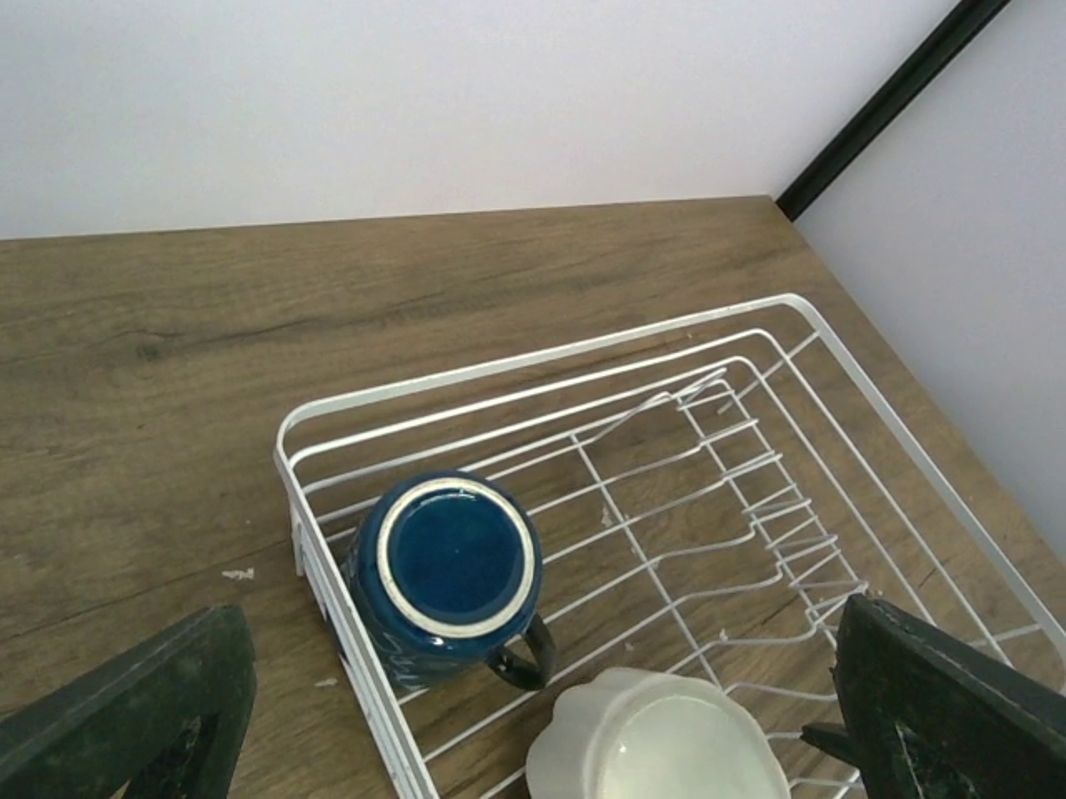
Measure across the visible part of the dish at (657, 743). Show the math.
Actual size ≈ 11.7 cm
Edge pixels: (540, 733), (763, 733)
Size in pixels = 763 - 540 = 223 px
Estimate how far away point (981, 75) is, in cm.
67.4
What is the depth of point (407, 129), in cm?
45.4
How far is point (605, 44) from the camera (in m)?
0.475
